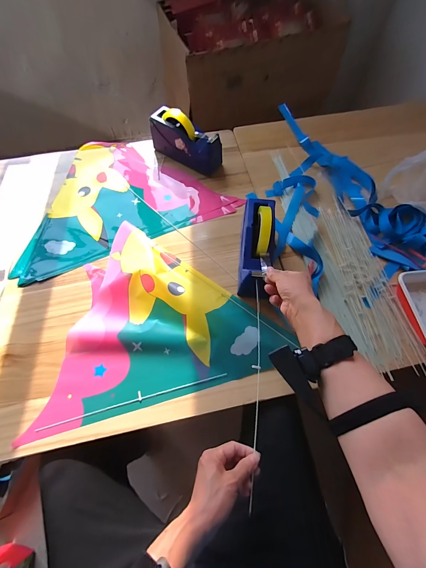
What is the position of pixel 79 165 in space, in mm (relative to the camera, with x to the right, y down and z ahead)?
(-382, -339, 764)

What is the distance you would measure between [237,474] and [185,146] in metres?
0.73

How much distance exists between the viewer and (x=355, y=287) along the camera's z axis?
59.6cm

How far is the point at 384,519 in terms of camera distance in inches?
9.39

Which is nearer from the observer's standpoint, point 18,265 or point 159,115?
point 18,265

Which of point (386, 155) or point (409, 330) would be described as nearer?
point (409, 330)

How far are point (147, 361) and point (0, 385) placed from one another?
28.3 centimetres

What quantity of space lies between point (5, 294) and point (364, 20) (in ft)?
5.73

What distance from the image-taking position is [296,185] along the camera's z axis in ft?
2.39

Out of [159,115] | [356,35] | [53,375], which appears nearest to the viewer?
[53,375]

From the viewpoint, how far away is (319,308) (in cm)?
36.0

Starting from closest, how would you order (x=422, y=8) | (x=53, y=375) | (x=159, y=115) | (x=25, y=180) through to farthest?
(x=53, y=375)
(x=159, y=115)
(x=25, y=180)
(x=422, y=8)

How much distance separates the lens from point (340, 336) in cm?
33.4

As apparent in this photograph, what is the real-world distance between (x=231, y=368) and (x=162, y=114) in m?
0.68

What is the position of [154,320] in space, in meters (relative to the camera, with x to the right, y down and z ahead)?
(-0.120, 0.075, 0.550)

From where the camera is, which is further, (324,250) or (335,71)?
(335,71)

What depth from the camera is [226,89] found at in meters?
0.98

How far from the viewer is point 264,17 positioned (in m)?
0.97

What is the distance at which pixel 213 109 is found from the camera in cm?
101.6

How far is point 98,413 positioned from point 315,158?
2.743 ft

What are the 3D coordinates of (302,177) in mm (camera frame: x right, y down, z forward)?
(244, -288, 724)

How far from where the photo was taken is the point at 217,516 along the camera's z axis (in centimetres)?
32.3

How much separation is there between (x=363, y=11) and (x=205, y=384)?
1.67 metres
